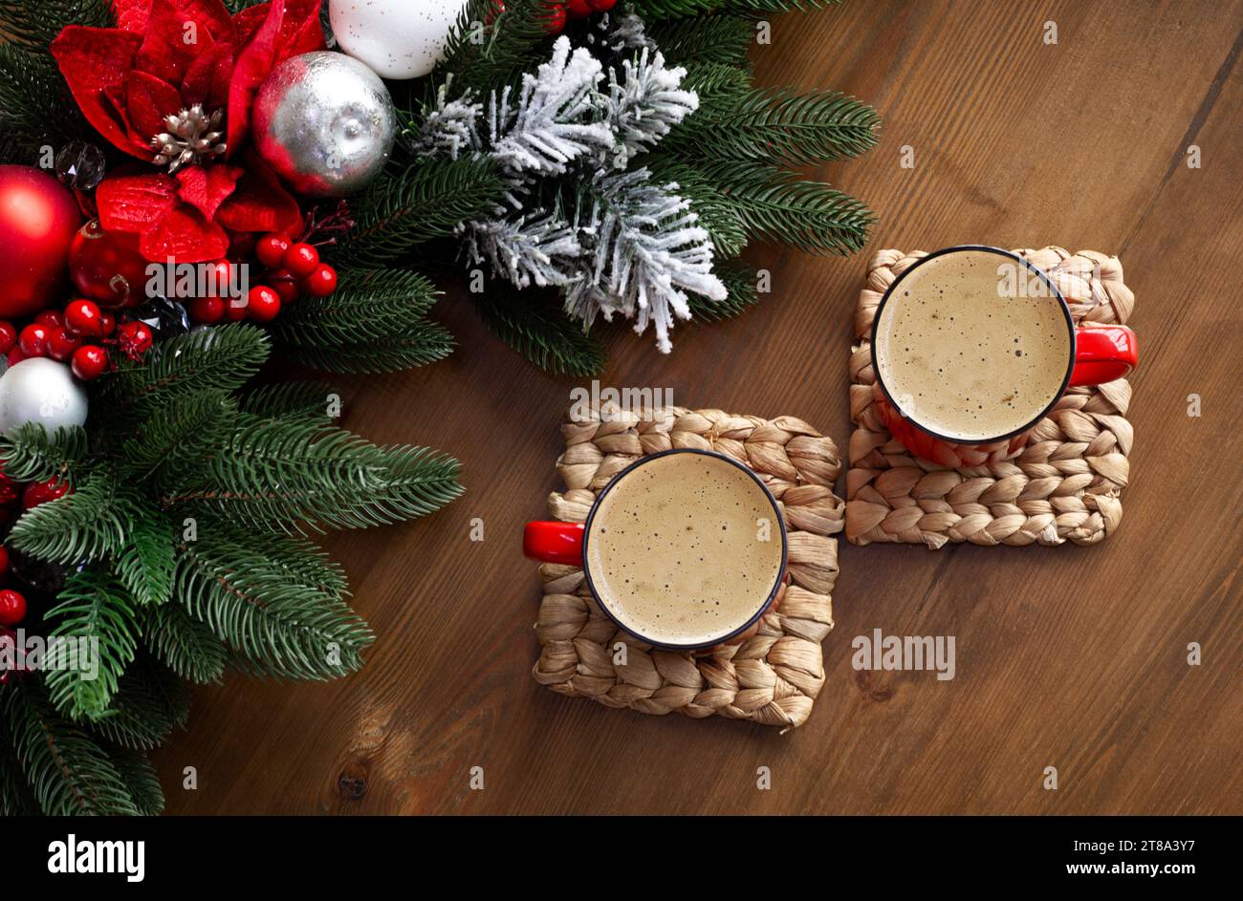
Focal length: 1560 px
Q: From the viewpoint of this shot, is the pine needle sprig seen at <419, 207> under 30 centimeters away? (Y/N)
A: N
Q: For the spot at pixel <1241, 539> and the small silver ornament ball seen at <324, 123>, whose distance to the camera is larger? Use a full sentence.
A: Comparing how far the spot at pixel <1241, 539> and the small silver ornament ball seen at <324, 123> are from the camera, the farther is the spot at pixel <1241, 539>.
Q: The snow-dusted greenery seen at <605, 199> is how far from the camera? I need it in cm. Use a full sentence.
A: The camera sees the snow-dusted greenery seen at <605, 199> at a depth of 64.4 centimeters.
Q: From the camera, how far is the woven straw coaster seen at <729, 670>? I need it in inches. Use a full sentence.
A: Measured from the camera, the woven straw coaster seen at <729, 670> is 26.4 inches away.
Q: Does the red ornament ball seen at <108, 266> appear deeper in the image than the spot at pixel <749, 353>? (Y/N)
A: N
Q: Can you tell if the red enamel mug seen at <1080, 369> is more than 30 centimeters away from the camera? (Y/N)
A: Y
